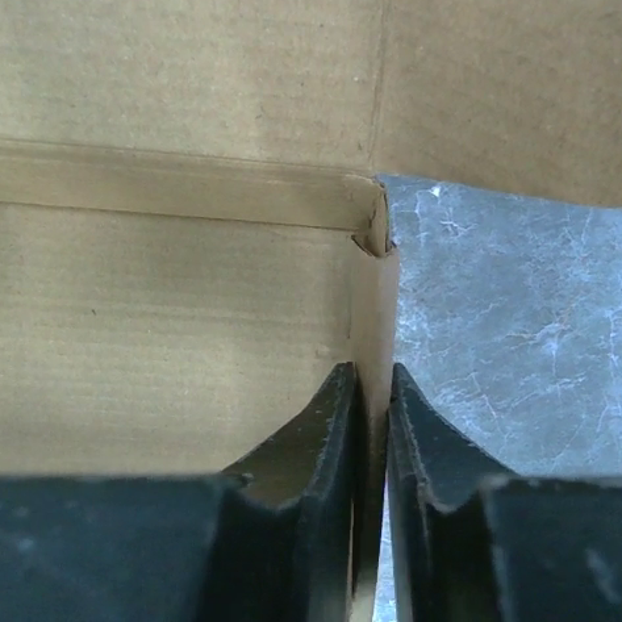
What lateral correction lines the TCP up with the box located at (109, 255)?

7.1cm left

how far do the fingers have to go forward to get to the box located at (109, 255)

2.8cm

